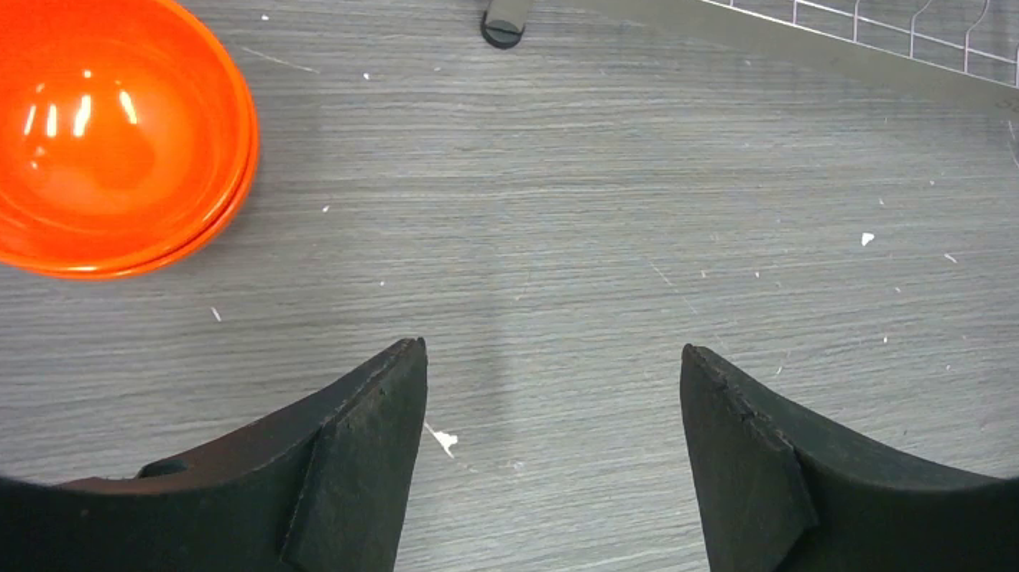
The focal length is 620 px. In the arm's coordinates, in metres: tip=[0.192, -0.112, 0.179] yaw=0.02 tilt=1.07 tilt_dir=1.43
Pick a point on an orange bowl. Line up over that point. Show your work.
Orange bowl: pixel (107, 121)
Spot straight below the gripper: (464, 374)
Gap right in the picture ≈ -0.148 m
Gap up in the picture ≈ 0.096 m
Picture right, in the arm's axes = (cos(yaw), sin(yaw)) = (cos(0.02), sin(0.02)) = (1.000, 0.020)
Picture up, in the arm's axes = (-sin(yaw), cos(yaw)) = (-0.020, 1.000)
Move = gap right · picture right + gap up · picture up = -0.148 · (1.000, 0.020) + 0.096 · (-0.020, 1.000) = (-0.150, 0.093) m
Target = tip + move = (0.192, -0.112) + (-0.150, 0.093) = (0.042, -0.019) m
Distance to move = √((-0.150)² + 0.093²) = 0.176 m
Already lined up (within 0.02 m)? 0.176 ≥ 0.02, so no
